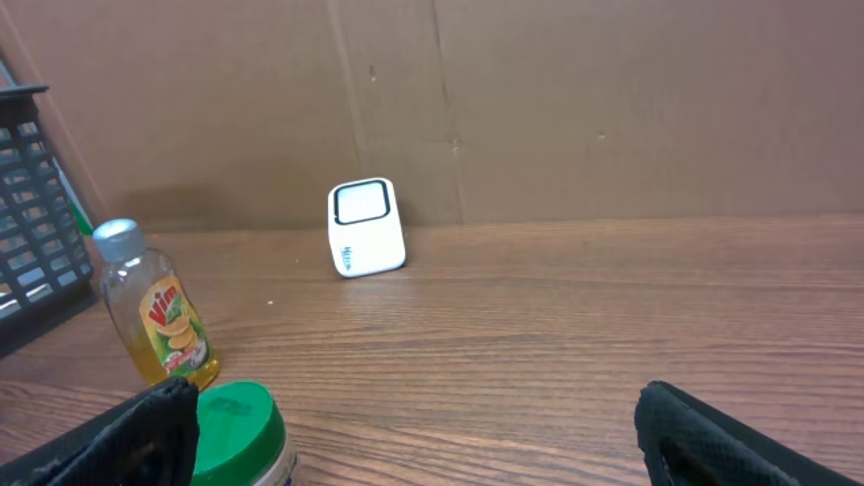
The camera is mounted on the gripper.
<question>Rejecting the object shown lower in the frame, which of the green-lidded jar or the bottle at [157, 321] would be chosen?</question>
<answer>the bottle</answer>
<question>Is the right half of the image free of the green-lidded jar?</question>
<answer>yes</answer>
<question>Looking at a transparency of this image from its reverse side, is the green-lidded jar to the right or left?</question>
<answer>right</answer>
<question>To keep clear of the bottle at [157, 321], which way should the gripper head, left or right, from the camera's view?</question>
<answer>right</answer>
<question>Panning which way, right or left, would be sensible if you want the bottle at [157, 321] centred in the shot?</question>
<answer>left</answer>
